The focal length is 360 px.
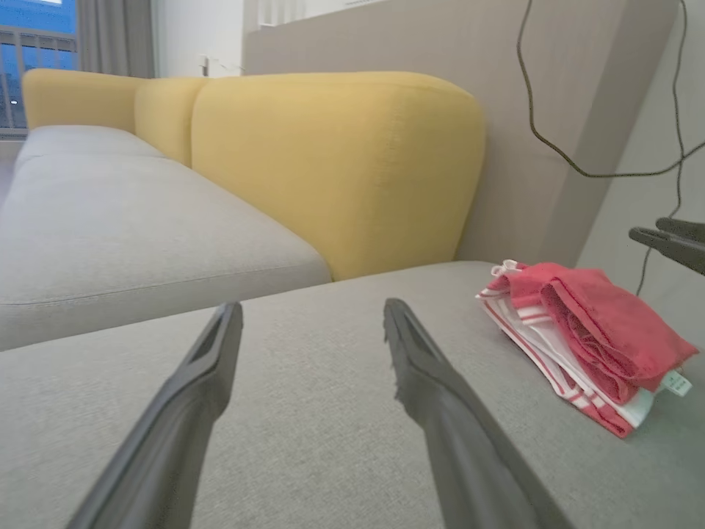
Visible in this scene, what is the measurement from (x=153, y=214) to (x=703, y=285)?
101.0cm

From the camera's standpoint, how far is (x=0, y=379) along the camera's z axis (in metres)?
0.245

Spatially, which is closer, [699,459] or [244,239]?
[699,459]

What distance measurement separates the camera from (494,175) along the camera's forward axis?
809 mm

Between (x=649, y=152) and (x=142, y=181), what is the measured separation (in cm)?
110.9

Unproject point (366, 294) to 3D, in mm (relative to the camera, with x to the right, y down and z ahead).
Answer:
(16, 39, 468)

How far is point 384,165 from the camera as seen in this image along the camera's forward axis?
65.2 cm

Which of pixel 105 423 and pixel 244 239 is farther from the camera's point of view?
pixel 244 239

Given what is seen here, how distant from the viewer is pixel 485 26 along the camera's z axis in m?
0.783

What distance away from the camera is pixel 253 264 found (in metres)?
0.602

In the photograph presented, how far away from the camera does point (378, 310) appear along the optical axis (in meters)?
0.428

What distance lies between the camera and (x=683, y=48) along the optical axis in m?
0.646

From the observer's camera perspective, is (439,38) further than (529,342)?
Yes

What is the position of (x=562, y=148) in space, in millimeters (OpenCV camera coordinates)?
(389, -217, 703)

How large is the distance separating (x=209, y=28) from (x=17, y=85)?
6.169 feet

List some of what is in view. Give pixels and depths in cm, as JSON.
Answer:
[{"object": "yellow backrest", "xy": [340, 162], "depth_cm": 70.8}, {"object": "garment", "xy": [581, 322], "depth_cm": 35.3}]

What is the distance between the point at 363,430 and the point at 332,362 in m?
0.074

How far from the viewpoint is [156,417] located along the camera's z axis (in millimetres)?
64
